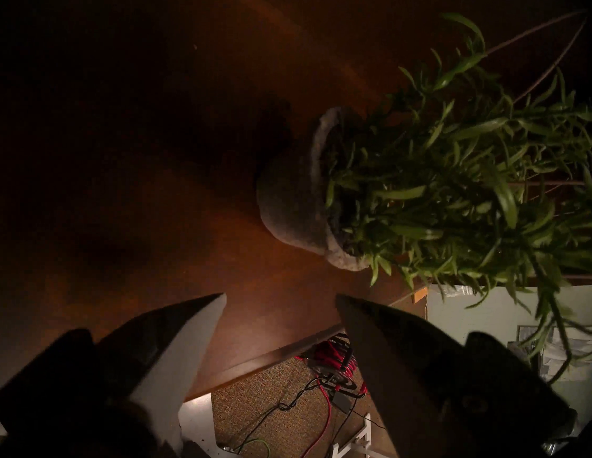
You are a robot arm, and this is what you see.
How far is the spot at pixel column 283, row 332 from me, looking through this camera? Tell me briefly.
About 186 mm from the camera.
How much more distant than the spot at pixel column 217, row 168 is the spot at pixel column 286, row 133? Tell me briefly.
49 mm farther.
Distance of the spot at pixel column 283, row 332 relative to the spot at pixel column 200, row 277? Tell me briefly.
Best guess: 81 mm.
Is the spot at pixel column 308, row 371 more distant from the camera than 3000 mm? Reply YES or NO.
NO
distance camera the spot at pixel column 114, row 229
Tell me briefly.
Depth: 107 mm.
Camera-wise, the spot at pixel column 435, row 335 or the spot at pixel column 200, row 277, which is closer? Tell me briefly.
The spot at pixel column 435, row 335, I think.
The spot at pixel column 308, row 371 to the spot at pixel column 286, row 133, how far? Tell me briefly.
Straight line: 1440 mm.
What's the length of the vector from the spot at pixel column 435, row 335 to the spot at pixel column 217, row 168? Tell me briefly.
The distance is about 136 mm.
